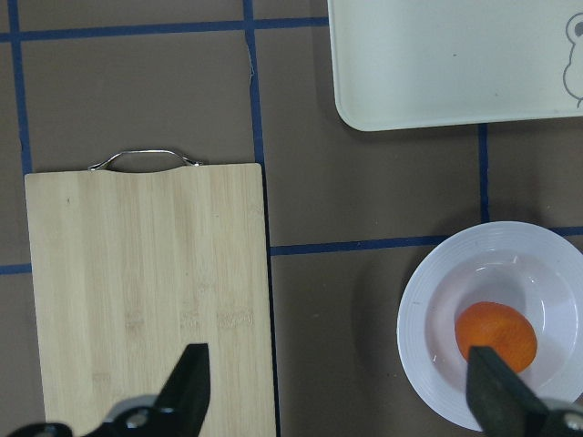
Judging from the image, how far is the surface at x=345, y=58 from the surface at x=76, y=198?
A) 22.5 in B) 12.2 in C) 6.7 in
B)

I need the actual distance from the surface at x=230, y=126 to the surface at x=460, y=242, not the on-screen one.
A) 10.4 in B) 22.1 in C) 46.9 in
A)

What's the depth to the surface at x=95, y=391?
A) 9.6 in B) 5.3 in C) 17.4 in D) 31.6 in
C)

What distance separates the surface at x=230, y=126 from the camera?
A) 17.3 in B) 8.4 in C) 35.6 in
A)

Is the surface at x=127, y=242 more distant from the camera than 30 in?
A) Yes B) No
B)

Kindly provide the distance between the surface at x=127, y=242 and the surface at x=102, y=318.
A) 3.3 in B) 5.5 in
A)

